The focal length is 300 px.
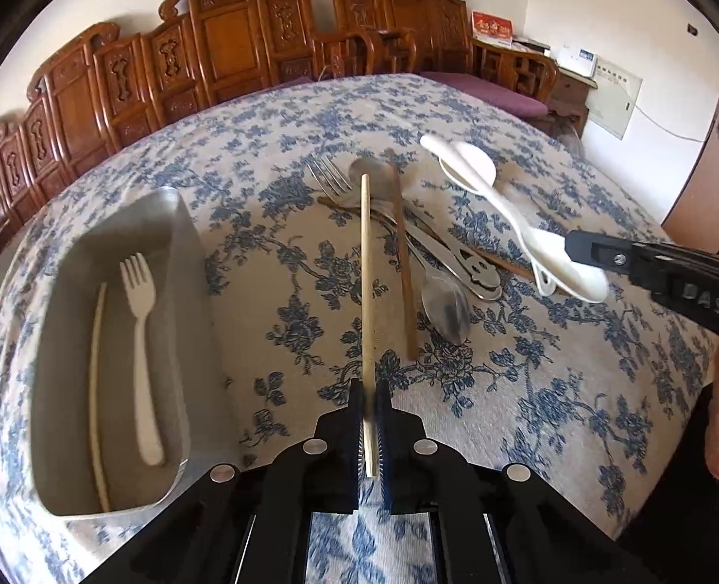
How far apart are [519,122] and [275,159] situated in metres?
0.407

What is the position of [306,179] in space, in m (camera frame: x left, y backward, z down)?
(0.050, -0.266, -0.107)

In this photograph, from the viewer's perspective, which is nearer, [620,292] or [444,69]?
[620,292]

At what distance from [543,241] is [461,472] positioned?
0.477 ft

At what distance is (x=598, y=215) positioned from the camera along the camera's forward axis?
0.241 m

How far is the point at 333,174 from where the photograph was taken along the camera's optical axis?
10.65 inches

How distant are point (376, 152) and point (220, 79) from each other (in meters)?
1.078

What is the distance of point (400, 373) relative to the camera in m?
0.149

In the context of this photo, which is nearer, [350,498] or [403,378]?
[350,498]

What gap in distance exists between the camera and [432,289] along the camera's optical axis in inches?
7.11

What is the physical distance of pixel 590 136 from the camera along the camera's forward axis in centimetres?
117.5

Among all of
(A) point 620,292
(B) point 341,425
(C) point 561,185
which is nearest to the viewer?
(B) point 341,425

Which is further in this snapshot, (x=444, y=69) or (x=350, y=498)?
(x=444, y=69)

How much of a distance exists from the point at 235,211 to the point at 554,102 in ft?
5.128

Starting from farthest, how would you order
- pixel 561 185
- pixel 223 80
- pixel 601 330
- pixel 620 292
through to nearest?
pixel 223 80
pixel 561 185
pixel 620 292
pixel 601 330

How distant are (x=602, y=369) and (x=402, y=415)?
0.149 meters

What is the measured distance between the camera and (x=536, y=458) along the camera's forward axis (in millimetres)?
114

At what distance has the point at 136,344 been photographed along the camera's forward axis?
0.153 m

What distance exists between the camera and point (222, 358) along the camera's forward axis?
15.6 cm

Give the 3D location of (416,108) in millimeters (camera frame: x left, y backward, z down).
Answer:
(-87, -404, -293)

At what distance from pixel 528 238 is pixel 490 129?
0.305 metres

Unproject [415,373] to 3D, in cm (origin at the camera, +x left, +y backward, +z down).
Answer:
(-2.9, -14.8, 4.2)

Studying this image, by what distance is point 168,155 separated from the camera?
360 mm
